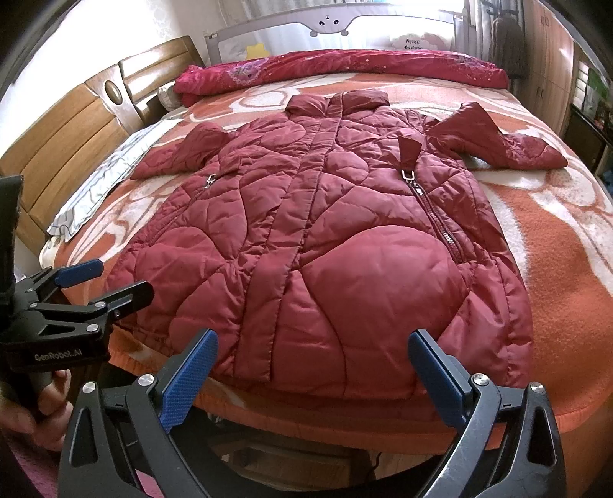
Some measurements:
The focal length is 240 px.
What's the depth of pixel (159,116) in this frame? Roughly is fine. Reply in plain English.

996 mm from the camera.

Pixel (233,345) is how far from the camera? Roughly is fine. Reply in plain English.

Estimated at 182 mm.

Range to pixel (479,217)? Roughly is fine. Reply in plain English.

About 192 mm from the camera.

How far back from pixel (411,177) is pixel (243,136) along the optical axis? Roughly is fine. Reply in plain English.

Approximately 151 mm.

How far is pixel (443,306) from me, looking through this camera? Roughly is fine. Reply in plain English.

146 mm from the camera.

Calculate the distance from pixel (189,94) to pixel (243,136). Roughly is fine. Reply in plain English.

roughly 1032 mm

